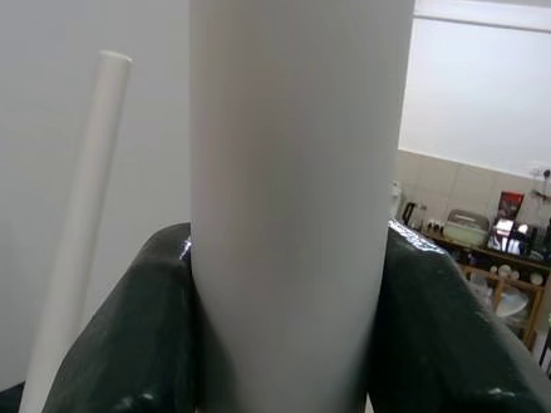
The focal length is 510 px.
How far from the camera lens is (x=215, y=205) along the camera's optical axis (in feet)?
0.21

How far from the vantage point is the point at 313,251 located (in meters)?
0.06

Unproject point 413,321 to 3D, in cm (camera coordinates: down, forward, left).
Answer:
(1.4, 6.5, -1.7)

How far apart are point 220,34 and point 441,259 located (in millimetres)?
43

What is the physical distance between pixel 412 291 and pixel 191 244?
0.03m

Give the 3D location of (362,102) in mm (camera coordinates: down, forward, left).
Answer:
(-12, 61, -10)

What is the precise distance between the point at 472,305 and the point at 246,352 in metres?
0.03

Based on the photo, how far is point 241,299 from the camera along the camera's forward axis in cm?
6.6

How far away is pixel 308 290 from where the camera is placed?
6.5 cm

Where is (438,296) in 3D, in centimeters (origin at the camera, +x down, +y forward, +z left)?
(1.1, 6.6, -2.0)

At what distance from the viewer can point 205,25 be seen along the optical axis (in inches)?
2.42

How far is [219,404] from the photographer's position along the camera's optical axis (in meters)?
0.07

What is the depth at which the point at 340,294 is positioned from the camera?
0.219ft

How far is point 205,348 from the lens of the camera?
0.07 meters

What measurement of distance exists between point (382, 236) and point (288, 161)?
1.8 centimetres

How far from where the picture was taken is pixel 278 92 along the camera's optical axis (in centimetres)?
5.9
